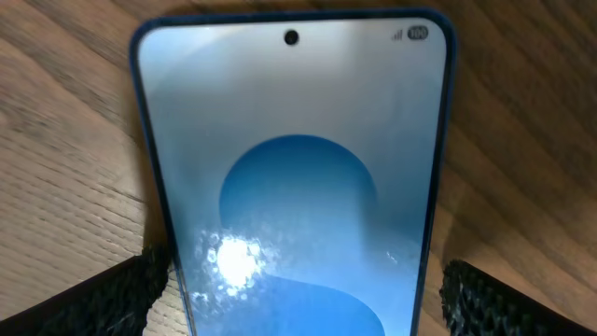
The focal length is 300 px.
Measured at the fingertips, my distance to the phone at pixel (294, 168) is 3.7 centimetres.
